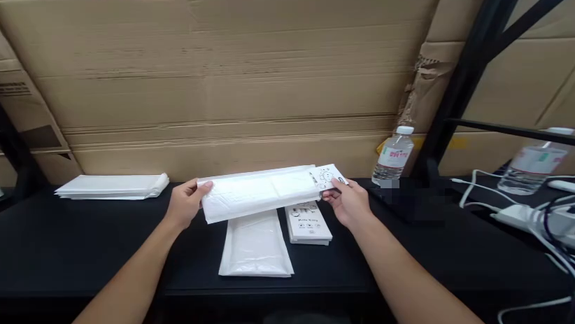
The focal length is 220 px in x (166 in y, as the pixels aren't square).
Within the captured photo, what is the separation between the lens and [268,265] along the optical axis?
33.0cm

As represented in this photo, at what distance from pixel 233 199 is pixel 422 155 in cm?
58.7

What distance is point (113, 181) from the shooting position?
1.602ft

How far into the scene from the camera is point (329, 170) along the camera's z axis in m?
0.49

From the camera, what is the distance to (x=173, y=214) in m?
0.32

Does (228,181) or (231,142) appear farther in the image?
(231,142)

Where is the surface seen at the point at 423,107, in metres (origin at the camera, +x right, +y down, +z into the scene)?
(0.334, -0.181, 0.629)

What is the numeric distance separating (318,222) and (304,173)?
128 mm

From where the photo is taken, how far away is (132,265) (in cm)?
26.1

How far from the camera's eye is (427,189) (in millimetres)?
697

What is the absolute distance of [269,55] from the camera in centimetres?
50.3

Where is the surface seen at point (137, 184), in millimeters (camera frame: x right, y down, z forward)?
(-392, 79, 497)

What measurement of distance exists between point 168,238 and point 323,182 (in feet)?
1.04

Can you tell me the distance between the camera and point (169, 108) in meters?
0.51

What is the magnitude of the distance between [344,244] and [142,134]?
0.58 meters

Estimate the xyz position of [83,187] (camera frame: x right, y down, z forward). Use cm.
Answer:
(-53.0, 9.0, 46.6)

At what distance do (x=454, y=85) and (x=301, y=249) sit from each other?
24.06 inches

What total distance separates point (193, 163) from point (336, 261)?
45.9 centimetres

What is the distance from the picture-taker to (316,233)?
402 millimetres

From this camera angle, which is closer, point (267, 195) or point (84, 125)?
point (267, 195)

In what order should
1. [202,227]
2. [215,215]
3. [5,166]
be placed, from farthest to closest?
[5,166] > [202,227] > [215,215]

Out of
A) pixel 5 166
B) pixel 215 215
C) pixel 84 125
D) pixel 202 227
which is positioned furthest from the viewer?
pixel 5 166

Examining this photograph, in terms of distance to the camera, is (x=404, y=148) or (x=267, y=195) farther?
(x=404, y=148)
